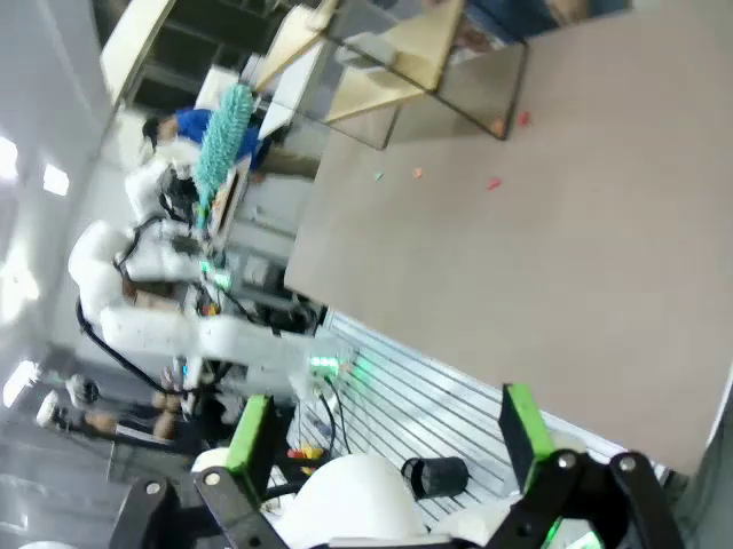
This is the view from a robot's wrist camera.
- Camera distance of the surface at (667,248) in mm? Roughly is fine.
= 372
- Has the surface at (351,126) got more than 3000 mm of space between it and the camera? (Y/N)
= N.
- Is the surface at (119,71) at a shallower depth than the surface at (379,231)? (Y/N)
= N.
- Using depth, how far is the surface at (667,248) from the surface at (172,103) in mm? Roughly is fine.
= 6062
- Quick check: how far is the surface at (351,126) from the surface at (446,169) in mm? Roughly is fine.
= 517
- I wonder if the surface at (172,103) is further away from the camera than the surface at (446,169). (Y/N)
= Y.
